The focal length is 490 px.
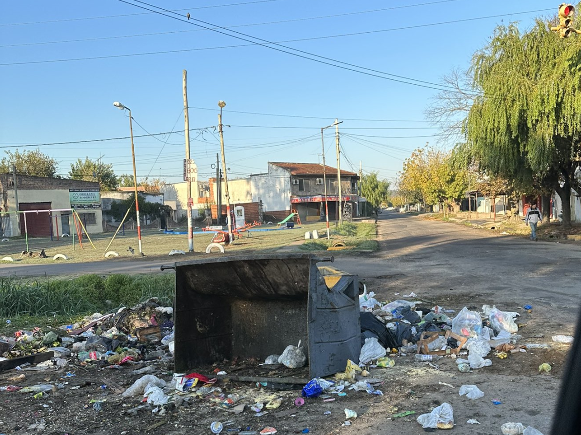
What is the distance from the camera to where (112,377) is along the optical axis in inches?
226

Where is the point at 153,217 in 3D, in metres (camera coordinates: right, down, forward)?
(-17.37, 0.07, 61.52)

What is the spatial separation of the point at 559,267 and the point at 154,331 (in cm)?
998

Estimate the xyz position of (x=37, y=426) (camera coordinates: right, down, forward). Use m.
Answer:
(-2.27, 1.87, 4.35)

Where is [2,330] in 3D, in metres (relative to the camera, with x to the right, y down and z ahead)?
(-4.85, 1.90, 8.19)

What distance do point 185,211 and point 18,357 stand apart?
6691 cm

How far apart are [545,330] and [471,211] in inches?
2414

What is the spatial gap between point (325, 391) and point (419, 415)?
101cm

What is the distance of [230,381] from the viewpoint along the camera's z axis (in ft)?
17.5

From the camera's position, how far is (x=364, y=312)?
21.5 ft

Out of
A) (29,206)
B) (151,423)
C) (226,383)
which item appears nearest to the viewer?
(151,423)

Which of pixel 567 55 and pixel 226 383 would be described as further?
pixel 567 55

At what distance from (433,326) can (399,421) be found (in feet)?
9.40

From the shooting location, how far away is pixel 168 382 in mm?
5462

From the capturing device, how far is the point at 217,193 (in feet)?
181

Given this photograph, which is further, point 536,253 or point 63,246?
point 63,246

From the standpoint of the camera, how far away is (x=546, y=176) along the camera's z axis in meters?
21.5

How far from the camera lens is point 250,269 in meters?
5.51

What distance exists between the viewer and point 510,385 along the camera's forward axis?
4.66 metres

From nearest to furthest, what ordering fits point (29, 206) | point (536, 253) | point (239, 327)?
point (239, 327) → point (536, 253) → point (29, 206)

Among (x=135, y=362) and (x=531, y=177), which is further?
(x=531, y=177)

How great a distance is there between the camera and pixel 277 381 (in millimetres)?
5035

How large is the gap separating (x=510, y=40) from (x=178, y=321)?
1963cm
